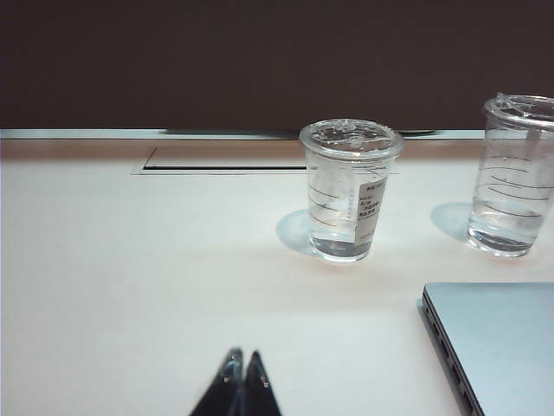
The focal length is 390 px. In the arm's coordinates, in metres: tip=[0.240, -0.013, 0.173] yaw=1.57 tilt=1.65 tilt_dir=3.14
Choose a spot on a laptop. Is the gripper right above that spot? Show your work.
Laptop: pixel (493, 328)
Where the gripper would land: below the image
Gap right in the image ≈ 0.166 m
Gap up in the image ≈ 0.164 m
Image right, in the arm's axes = (cos(yaw), sin(yaw)) = (cos(1.57), sin(1.57)) = (0.001, 1.000)
Image up, in the arm's axes = (-sin(yaw), cos(yaw)) = (-1.000, 0.001)
Move = gap right × image right + gap up × image up = 0.166 × (0.001, 1.000) + 0.164 × (-1.000, 0.001) = (-0.164, 0.166) m
New position = tip + move = (0.240, -0.013) + (-0.164, 0.166) = (0.076, 0.153) m
Length of the move = √((-0.164)² + 0.166²) = 0.233 m
Lined up (within 0.02 m)? 0.233 ≥ 0.02, so no
